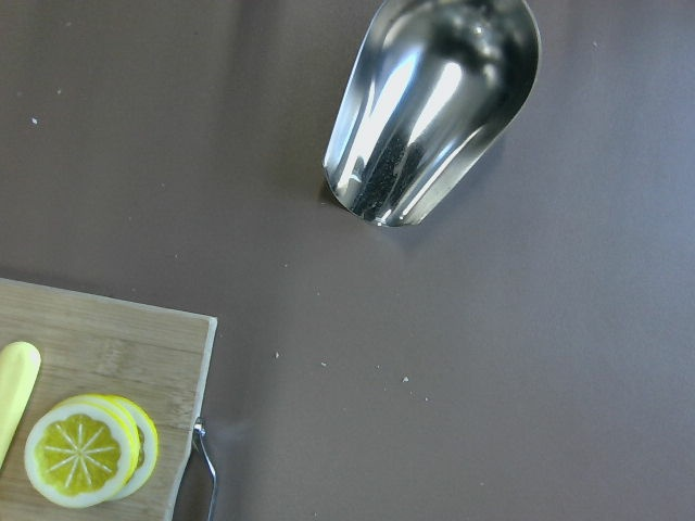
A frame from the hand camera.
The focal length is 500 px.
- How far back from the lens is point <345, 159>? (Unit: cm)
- 29.4 cm
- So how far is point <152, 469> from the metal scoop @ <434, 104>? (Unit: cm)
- 26.7 cm
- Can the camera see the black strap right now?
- nope
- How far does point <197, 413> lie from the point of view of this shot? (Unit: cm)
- 29.5 cm
